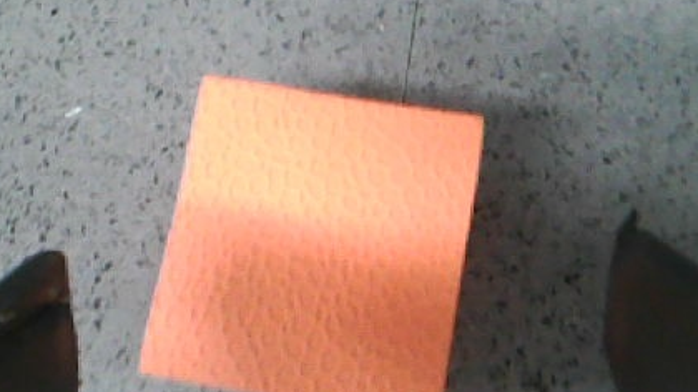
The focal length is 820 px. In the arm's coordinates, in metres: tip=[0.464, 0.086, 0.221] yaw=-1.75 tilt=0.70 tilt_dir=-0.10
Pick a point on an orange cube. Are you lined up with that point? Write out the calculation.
Orange cube: at (306, 291)
Where the gripper would land if it went straight down: (361, 318)
Offset right in the picture ~ -0.010 m
Offset up in the picture ~ 0.005 m
Picture right, in the arm's axes = (cos(yaw), sin(yaw)) = (cos(-1.75), sin(-1.75)) = (-0.178, -0.984)
Picture up, in the arm's axes = (-sin(yaw), cos(yaw)) = (0.984, -0.178)
Move = offset right * picture right + offset up * picture up = -0.010 * (-0.178, -0.984) + 0.005 * (0.984, -0.178) = (0.007, 0.009) m
Goal = tip + move = (0.464, 0.086) + (0.007, 0.009) = (0.471, 0.095) m
Length of the move = sqrt(0.007**2 + 0.009**2) = 0.011 m
Lined up (within 0.02 m)? 0.011 < 0.02, so yes
